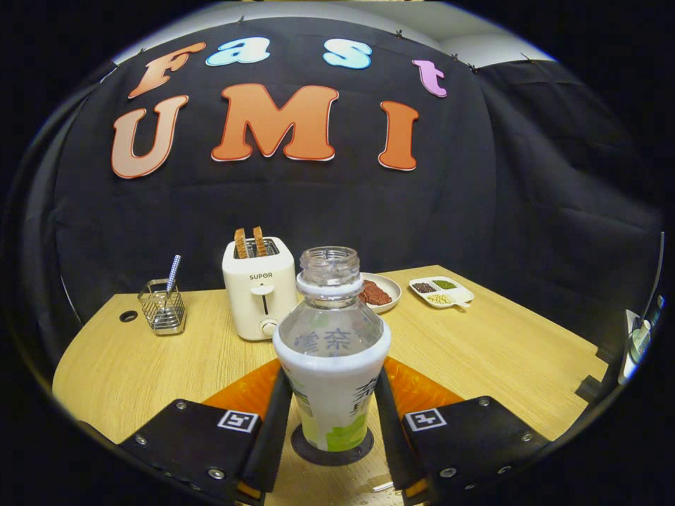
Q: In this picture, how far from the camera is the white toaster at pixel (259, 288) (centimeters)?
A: around 31 centimeters
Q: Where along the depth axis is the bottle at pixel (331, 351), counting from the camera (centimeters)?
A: around 9 centimeters
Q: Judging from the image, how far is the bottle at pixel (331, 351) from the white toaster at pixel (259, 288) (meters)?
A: around 0.24 meters
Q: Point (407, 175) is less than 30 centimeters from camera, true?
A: no
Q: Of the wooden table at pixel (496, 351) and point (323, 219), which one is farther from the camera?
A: point (323, 219)
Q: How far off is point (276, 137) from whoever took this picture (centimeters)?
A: around 53 centimeters
